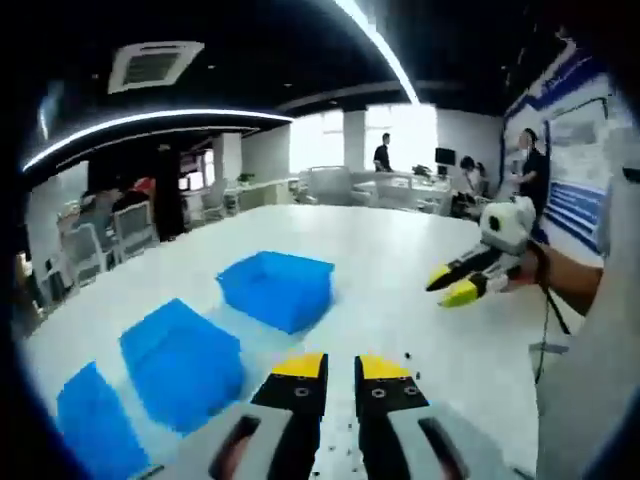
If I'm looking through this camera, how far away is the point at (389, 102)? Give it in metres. 3.557 metres
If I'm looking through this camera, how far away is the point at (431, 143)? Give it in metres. 3.642 metres
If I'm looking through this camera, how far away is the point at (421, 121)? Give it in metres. 3.524 metres
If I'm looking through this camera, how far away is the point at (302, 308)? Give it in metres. 0.267 metres
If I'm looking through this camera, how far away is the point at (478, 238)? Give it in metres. 0.583 metres
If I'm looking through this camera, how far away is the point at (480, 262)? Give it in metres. 0.262 metres
